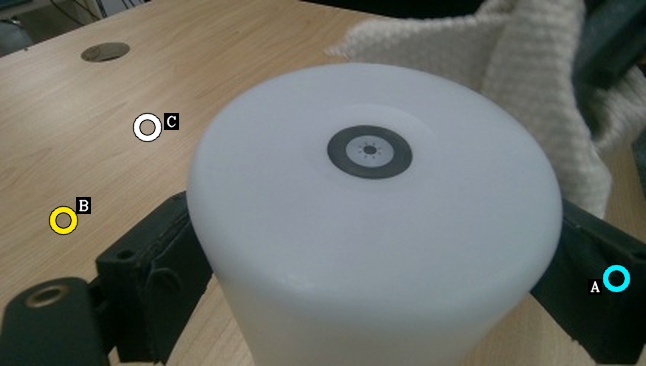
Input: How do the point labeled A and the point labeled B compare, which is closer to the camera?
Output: point labeled A
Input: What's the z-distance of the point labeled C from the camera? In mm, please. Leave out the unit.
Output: 275
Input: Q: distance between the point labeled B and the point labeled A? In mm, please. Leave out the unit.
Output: 264
